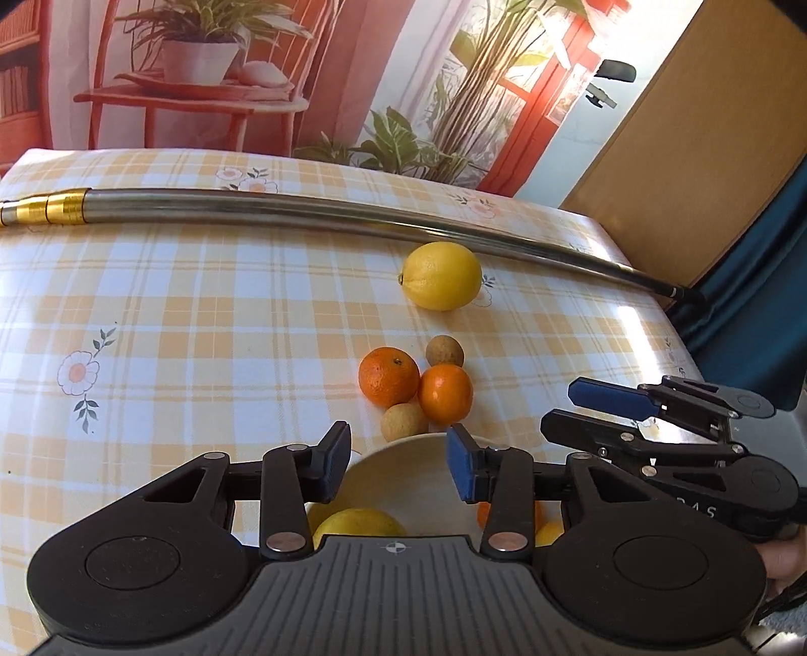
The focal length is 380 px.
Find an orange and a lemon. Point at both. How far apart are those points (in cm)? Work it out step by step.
Orange: pixel (388, 372), depth ≈ 21.7 cm
Lemon: pixel (441, 276), depth ≈ 26.6 cm
Difference across the image ≈ 7.4 cm
Depth difference = 26.6 - 21.7 = 4.9 cm
Straight-line distance = sqrt(difference across the image^2 + depth difference^2) = sqrt(7.4^2 + 4.9^2) = 8.9 cm
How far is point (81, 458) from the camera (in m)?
0.143
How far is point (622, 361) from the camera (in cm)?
36.4
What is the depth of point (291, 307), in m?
0.253
